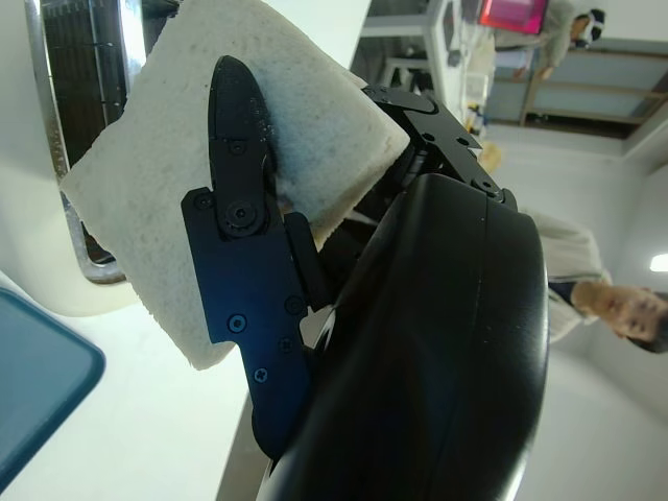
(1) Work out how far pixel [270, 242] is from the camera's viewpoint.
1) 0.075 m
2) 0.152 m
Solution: 1) 0.075 m
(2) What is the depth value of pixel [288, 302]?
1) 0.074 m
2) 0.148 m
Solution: 1) 0.074 m
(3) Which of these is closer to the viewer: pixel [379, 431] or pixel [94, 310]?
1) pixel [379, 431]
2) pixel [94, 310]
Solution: 1) pixel [379, 431]
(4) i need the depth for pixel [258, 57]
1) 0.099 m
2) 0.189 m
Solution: 1) 0.099 m
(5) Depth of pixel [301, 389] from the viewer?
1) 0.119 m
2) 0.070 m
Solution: 2) 0.070 m
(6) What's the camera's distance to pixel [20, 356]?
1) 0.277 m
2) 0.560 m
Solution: 1) 0.277 m
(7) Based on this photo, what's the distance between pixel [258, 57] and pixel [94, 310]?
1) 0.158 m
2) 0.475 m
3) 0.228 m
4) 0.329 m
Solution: 1) 0.158 m
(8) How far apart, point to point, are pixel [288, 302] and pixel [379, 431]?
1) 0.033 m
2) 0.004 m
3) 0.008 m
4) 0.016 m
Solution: 1) 0.033 m
